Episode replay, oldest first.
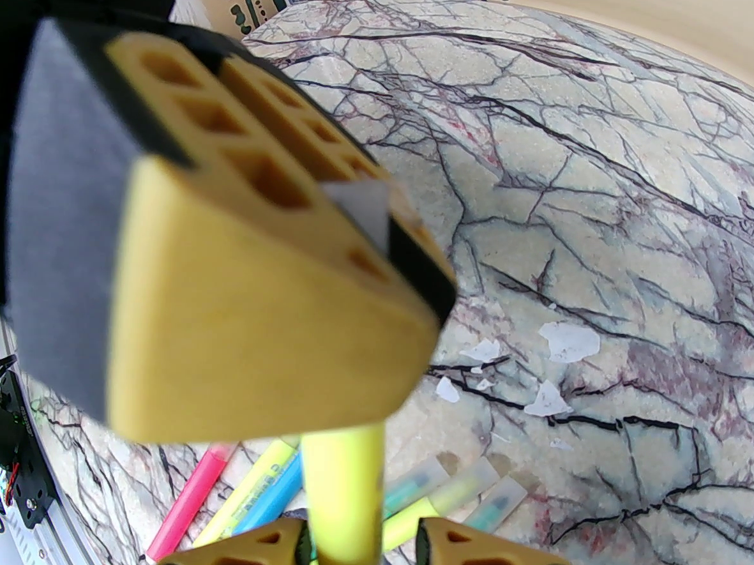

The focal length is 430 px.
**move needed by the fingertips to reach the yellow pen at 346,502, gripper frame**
Should be 0.2in to the left, 0.6in up and 0.4in back.

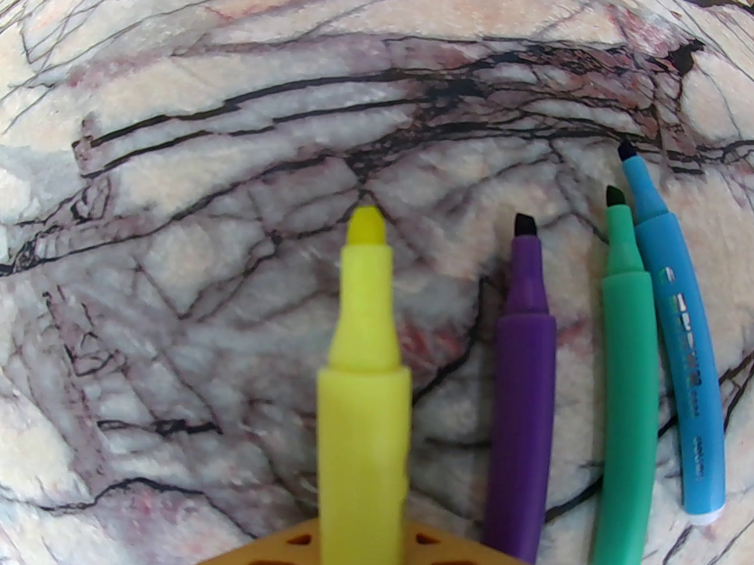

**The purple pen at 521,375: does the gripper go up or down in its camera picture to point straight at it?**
Up, as the camera sees it.

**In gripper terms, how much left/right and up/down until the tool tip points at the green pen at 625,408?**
Move the gripper 2.5in to the right and 0.7in up.

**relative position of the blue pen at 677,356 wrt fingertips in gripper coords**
The move is 3.4in to the right, 1.0in up and 0.7in forward.

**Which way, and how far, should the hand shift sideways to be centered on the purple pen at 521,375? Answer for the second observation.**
Should be 1.3in to the right.

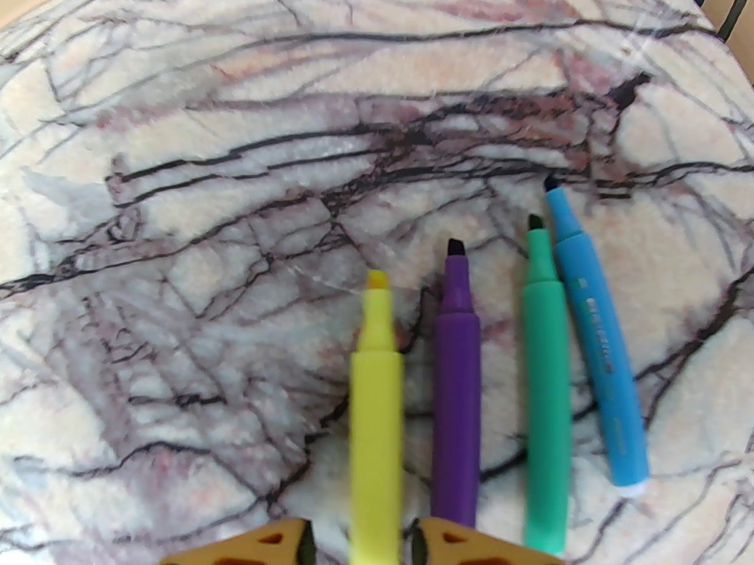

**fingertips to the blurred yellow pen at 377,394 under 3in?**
Yes.

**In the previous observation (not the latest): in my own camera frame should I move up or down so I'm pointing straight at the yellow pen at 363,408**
Move up in the image.

